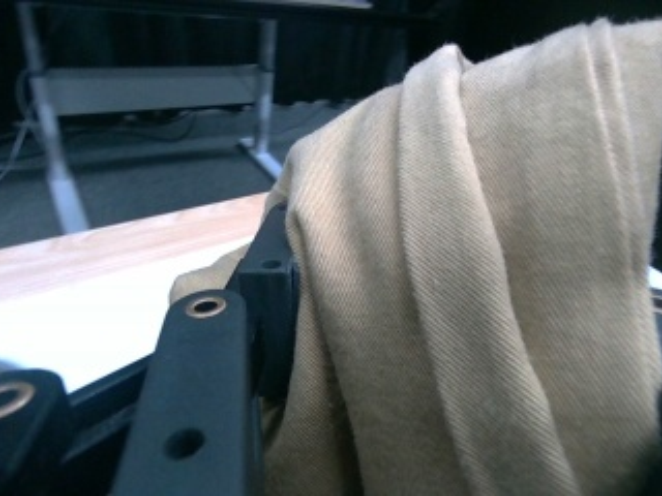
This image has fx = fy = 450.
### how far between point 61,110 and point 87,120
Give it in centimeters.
45.3 cm.

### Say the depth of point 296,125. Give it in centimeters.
230.9 cm.

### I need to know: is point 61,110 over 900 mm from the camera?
Yes.

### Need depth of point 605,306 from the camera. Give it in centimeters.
5.7 cm.

